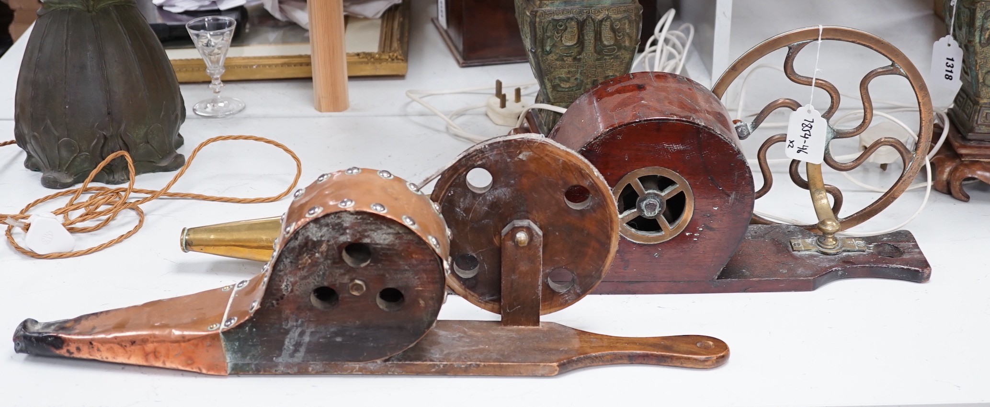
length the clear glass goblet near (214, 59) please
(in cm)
around 12 centimetres
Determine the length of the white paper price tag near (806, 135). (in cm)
around 5 centimetres
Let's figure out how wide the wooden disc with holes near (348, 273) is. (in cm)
around 20 centimetres
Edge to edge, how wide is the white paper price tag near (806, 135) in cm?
around 3 centimetres
